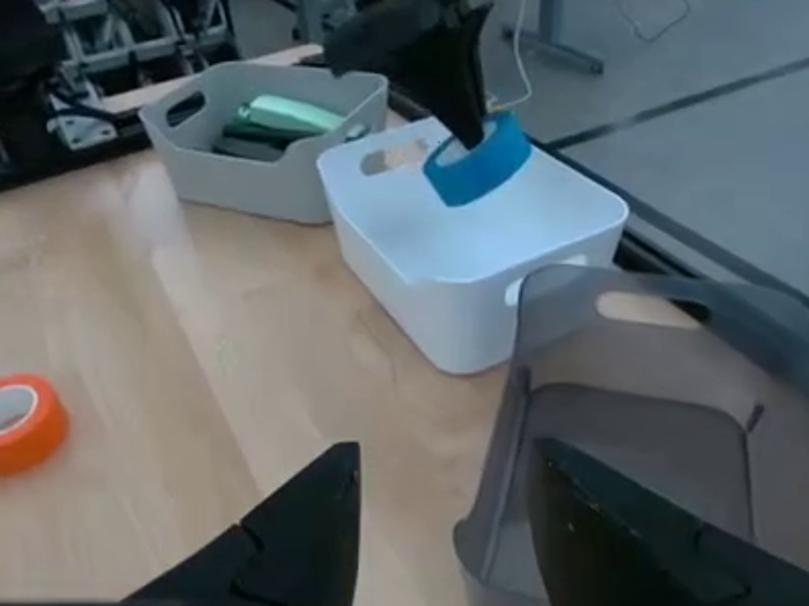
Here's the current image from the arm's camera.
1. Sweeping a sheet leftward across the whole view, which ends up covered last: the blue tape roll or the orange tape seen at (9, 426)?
the orange tape
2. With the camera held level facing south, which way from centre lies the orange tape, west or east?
east
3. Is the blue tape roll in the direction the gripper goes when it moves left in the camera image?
no
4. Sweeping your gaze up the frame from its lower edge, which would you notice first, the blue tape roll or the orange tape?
the orange tape
